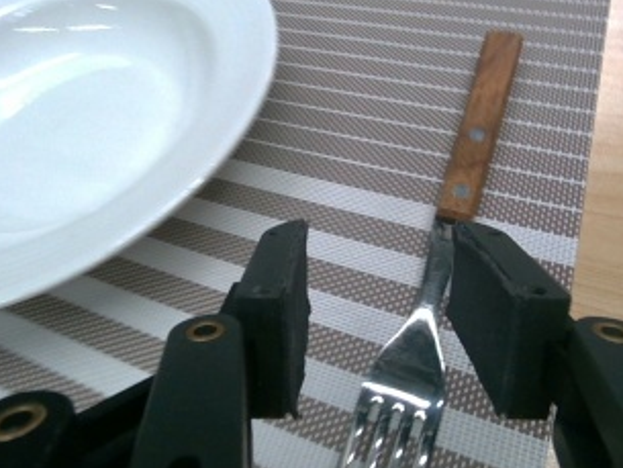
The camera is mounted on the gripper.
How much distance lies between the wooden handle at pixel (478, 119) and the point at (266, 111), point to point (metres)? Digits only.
0.092
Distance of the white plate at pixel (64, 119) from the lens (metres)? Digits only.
0.214
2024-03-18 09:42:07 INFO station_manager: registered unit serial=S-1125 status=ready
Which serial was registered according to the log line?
S-1125
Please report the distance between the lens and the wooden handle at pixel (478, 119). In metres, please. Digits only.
0.165
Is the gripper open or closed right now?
It's open.
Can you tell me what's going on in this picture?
Black gripper fingers are positioned over a fork on a striped placemat, with a white plate beside it.
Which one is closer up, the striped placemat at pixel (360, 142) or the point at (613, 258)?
point at (613, 258)
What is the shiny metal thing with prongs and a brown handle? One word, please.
Fork
